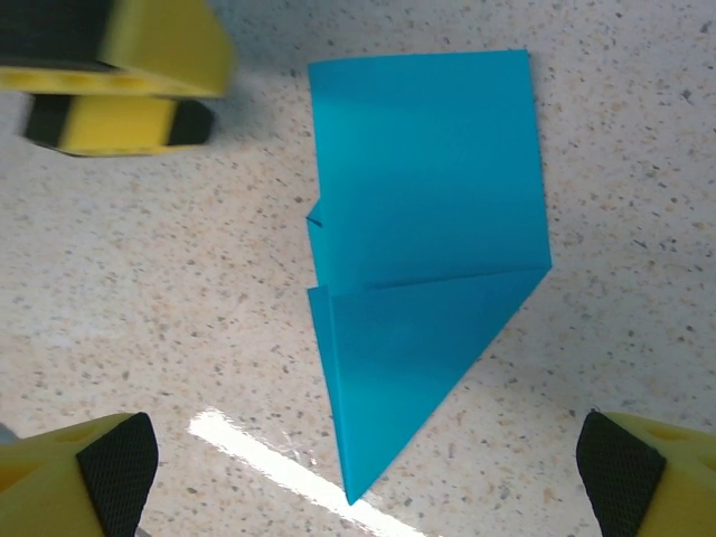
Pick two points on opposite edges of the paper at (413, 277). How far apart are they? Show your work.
Physical size ≈ 10.6 cm
Edges: (318, 283), (548, 269)
Size in pixels = sqrt((548 - 318)^2 + (283 - 269)^2) = 230 px
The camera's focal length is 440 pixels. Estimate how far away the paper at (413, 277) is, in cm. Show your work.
Distance = focal length * physical size / size in pixels = 440 * 10.6 / 230 = 20.3 cm
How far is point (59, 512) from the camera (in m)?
0.067
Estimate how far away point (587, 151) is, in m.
0.194
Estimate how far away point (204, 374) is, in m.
0.229
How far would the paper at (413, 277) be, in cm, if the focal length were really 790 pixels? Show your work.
Distance = focal length * physical size / size in pixels = 790 * 10.6 / 230 = 36.4 cm
